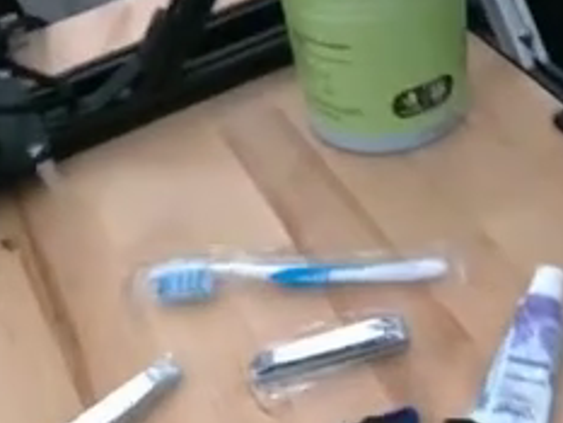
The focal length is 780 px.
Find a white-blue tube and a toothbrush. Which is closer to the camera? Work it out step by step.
White-blue tube: at (515, 404), depth ~ 35.2 cm
Toothbrush: at (182, 281), depth ~ 42.9 cm
Compare the depths: 35.2 < 42.9
Closer: white-blue tube
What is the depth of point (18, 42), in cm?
62.4
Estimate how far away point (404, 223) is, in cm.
44.4
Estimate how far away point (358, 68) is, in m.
0.435
